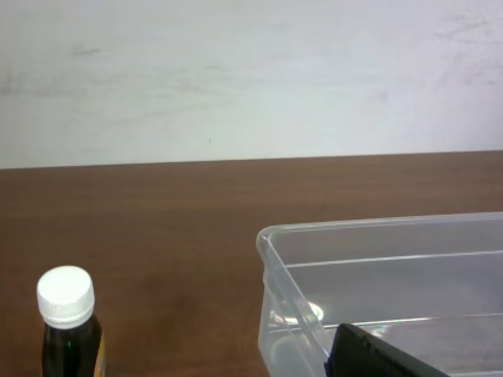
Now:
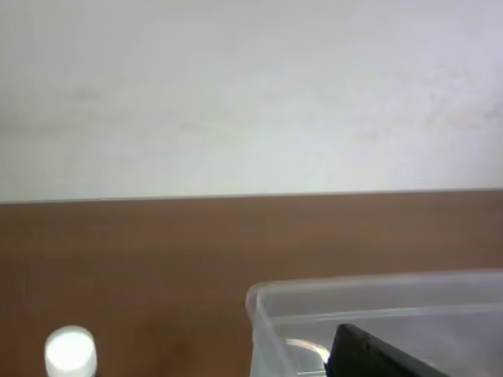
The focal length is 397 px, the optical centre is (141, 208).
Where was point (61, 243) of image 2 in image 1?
[61, 206]
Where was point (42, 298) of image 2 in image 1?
[41, 257]
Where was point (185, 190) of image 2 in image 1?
[189, 155]
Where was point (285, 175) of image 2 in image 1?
[293, 138]
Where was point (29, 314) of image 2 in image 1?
[28, 272]
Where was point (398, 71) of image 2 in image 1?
[413, 24]
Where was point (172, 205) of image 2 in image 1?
[176, 170]
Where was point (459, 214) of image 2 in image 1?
[476, 175]
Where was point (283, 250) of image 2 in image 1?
[292, 210]
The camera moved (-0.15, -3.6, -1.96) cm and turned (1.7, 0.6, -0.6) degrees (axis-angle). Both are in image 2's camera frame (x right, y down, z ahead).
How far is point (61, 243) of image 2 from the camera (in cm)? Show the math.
Match in image 1: (61, 206)
Lens distortion: small
Without the rotation = (61, 206) rotated by (-1.7, -0.6, 0.6) degrees = (57, 217)
Shift in y = 217 − 243 = -26 px
Pixels from centre = 217 − 208 = 9 px
Depth = (focal length × move down − pixels from centre × move ahead) / shift = (397 × (-3.6) − 9 × (-1.96)) / (-26) = (-1429.2 − (-17.64)) / (-26) = -1411.56 / (-26) = 54.3 cm
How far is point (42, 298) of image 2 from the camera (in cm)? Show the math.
Match in image 1: (41, 257)
Lens distortion: small
Without the rotation = (41, 257) rotated by (-1.7, -0.6, 0.6) degrees = (36, 268)
Shift in y = 268 − 298 = -30 px
Pixels from centre = 268 − 208 = 60 px
Depth = (focal length × move down − pixels from centre × move ahead) / shift = (397 × (-3.6) − 60 × (-1.96)) / (-30) = (-1429.2 − (-117.6)) / (-30) = -1311.6 / (-30) = 43.7 cm
